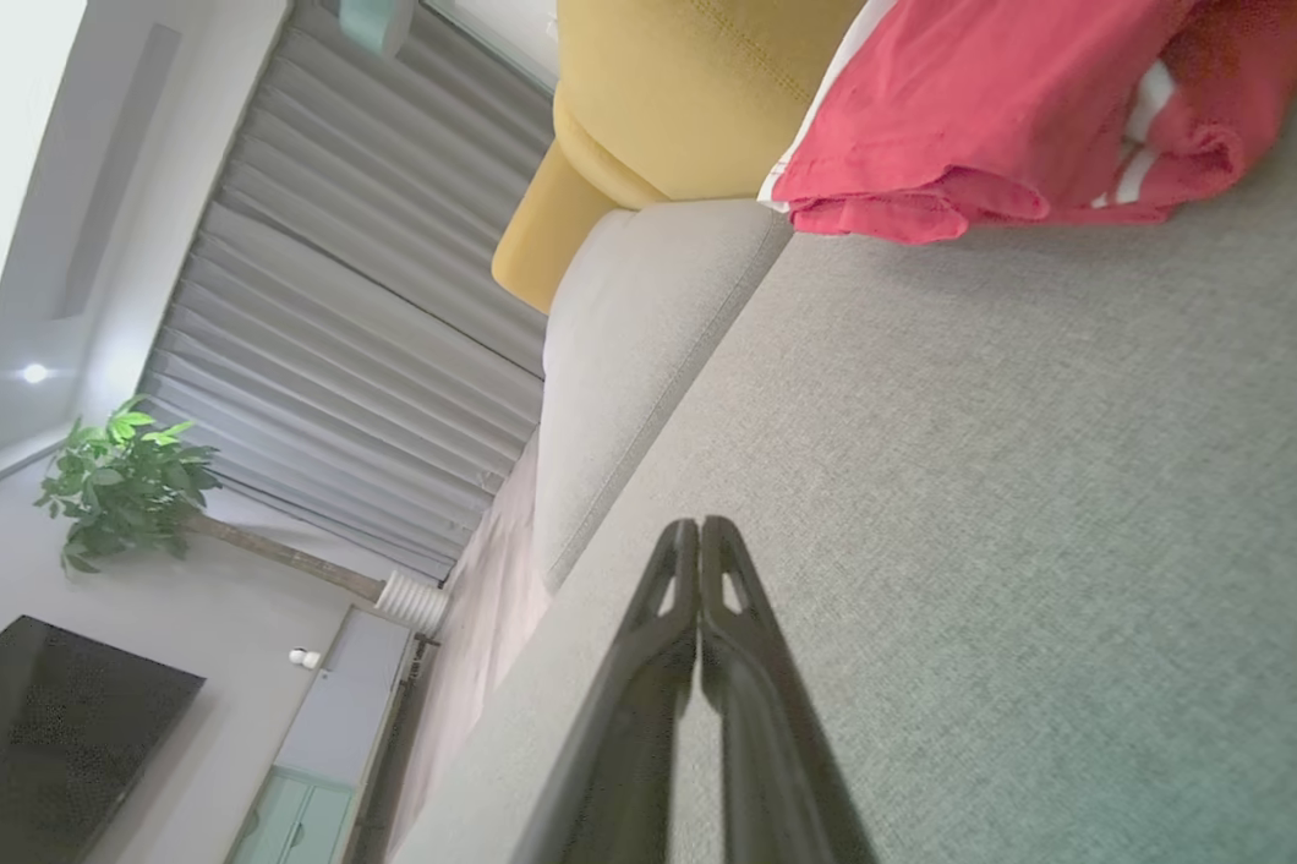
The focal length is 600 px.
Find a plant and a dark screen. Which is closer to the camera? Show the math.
Plant: at (131, 490), depth ≈ 299.3 cm
Dark screen: at (21, 734), depth ≈ 205.4 cm
Depths: 205.4 < 299.3
Closer: dark screen
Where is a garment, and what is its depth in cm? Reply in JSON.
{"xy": [1011, 111], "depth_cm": 15.4}
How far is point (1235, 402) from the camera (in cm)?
13.8
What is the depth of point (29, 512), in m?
2.829
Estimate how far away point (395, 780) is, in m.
2.630
